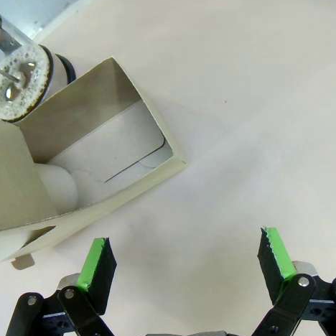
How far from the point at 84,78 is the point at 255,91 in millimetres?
159

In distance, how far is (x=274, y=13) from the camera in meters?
0.240

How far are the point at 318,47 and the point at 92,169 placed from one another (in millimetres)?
277

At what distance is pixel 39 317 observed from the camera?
83 mm

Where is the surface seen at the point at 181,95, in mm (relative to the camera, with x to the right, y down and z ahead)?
(13, -72, 252)

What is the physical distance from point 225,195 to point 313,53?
0.179 metres

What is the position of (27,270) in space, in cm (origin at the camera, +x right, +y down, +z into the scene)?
(-17.5, 12.5, 27.0)

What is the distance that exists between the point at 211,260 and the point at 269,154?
4.45 inches

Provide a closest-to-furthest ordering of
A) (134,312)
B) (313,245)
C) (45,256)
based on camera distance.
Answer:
(313,245), (134,312), (45,256)

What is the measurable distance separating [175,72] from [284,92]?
0.112 meters

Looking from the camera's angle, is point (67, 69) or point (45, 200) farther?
point (67, 69)

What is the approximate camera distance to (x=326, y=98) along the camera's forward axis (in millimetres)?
223

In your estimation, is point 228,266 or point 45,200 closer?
point 45,200

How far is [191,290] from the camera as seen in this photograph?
233 millimetres

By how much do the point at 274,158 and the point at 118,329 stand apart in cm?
24.2

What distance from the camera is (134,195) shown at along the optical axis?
232 mm

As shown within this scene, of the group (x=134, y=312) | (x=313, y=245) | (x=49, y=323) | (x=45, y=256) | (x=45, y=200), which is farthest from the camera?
(x=45, y=256)

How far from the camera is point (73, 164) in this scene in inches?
10.51

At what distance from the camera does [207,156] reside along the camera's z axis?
0.793 feet

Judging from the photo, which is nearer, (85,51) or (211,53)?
(211,53)

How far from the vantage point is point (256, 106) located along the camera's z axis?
23.7cm

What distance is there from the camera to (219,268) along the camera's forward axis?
0.754 ft

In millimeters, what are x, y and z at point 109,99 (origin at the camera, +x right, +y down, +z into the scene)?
(-52, -61, 222)
